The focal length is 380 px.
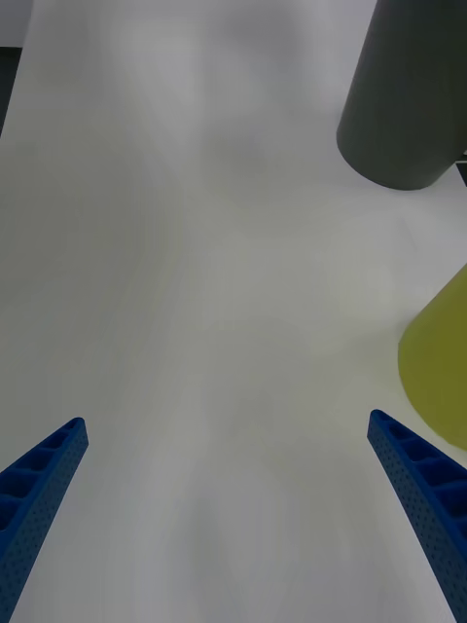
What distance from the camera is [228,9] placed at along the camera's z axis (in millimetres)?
636

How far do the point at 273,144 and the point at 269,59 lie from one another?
0.620ft

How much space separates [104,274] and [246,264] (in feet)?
0.486

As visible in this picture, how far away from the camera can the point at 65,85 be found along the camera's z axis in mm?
491

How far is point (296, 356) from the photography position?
37.4 centimetres

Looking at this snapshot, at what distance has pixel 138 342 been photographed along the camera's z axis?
0.358 metres

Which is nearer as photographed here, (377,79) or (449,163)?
(377,79)

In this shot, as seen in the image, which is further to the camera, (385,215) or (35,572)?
(385,215)

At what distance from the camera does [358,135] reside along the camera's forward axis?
47.4cm

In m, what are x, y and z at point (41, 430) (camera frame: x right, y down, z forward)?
(-0.153, 0.095, 0.309)

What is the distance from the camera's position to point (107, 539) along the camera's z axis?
28.6 centimetres

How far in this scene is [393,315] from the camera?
0.407 metres

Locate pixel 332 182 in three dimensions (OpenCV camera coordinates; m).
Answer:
(0.132, -0.169, 0.489)

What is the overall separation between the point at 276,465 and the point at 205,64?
56.1 centimetres

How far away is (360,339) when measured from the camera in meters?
0.391

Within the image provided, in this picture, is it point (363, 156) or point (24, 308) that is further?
point (363, 156)

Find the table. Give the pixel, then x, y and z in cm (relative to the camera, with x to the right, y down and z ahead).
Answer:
(195, 243), at (-3.7, -7.7, 41.9)

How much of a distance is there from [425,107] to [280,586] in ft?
1.529
